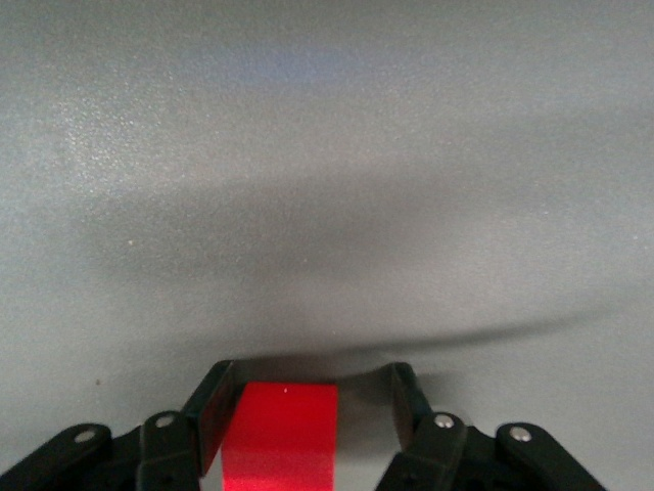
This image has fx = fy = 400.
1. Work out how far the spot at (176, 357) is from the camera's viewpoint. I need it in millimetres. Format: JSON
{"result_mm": 148}
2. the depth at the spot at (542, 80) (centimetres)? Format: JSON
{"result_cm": 12.2}
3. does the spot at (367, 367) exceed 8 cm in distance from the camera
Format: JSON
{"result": true}
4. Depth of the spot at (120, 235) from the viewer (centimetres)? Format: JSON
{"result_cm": 13.7}
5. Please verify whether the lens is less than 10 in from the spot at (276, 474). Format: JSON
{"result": true}
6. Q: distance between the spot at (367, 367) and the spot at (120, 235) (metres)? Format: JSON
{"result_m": 0.100}
